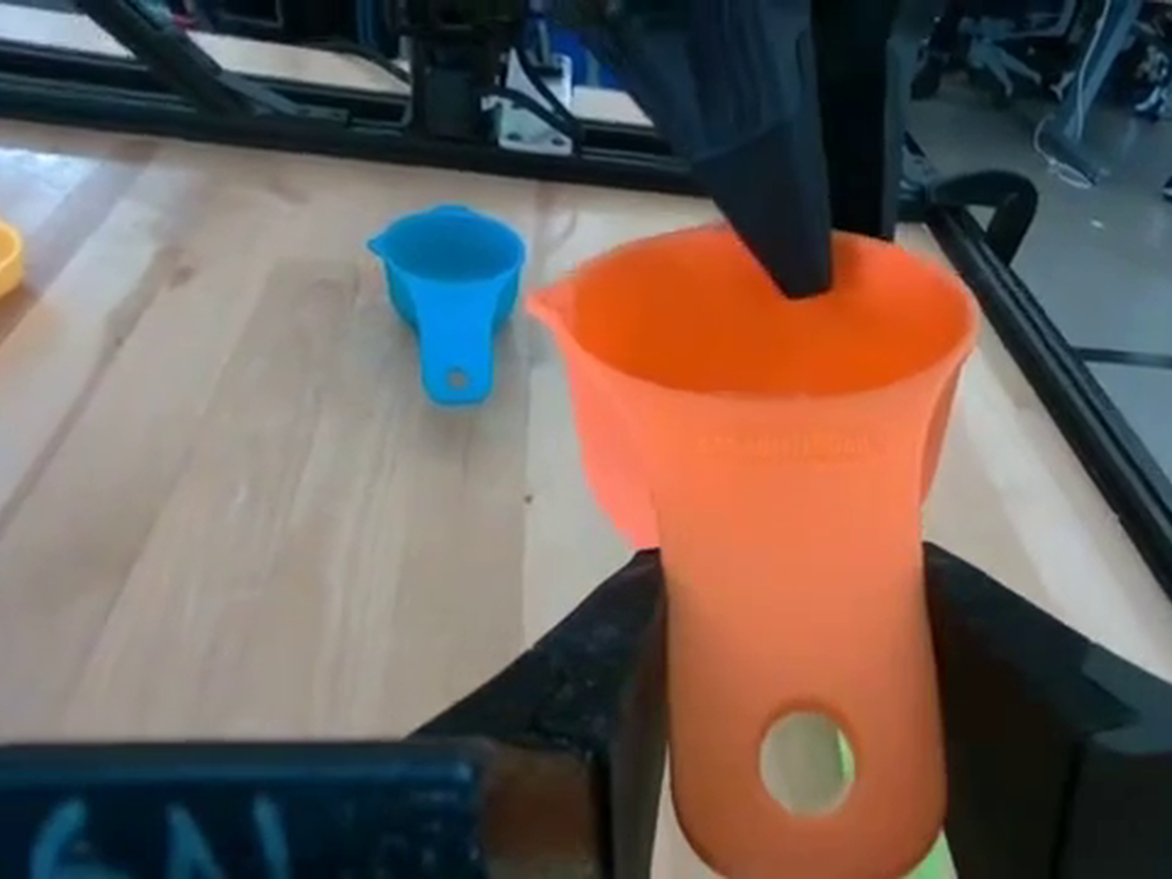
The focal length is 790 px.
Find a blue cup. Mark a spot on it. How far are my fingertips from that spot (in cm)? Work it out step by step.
Where the fingertips would meet: at (774, 580), depth ≈ 10.9 cm
Blue cup: at (452, 252), depth ≈ 41.8 cm
Ahead = object depth - fingertip depth = 41.8 - 10.9 = 30.9 cm
Right of the fingertips ≈ -14.0 cm
Down from the fingertips ≈ -12.1 cm
Distance = √(ahead² + right² + down²) = √(30.9² + (-14.0)² + (-12.1)²) = 36.0 cm
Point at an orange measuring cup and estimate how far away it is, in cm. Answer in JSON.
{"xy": [799, 438], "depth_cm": 10.0}
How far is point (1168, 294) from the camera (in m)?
2.606
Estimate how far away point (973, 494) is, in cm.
40.2
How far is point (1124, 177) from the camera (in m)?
3.375
